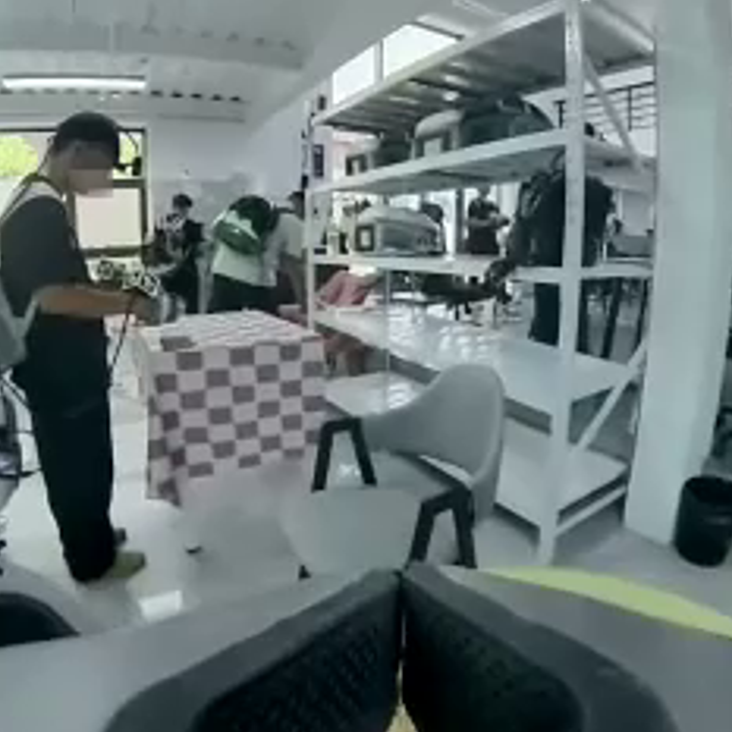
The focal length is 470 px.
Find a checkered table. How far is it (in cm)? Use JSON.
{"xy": [237, 391], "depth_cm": 158.5}
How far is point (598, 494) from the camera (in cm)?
178.7
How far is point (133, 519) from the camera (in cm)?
174.9
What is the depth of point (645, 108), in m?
6.32
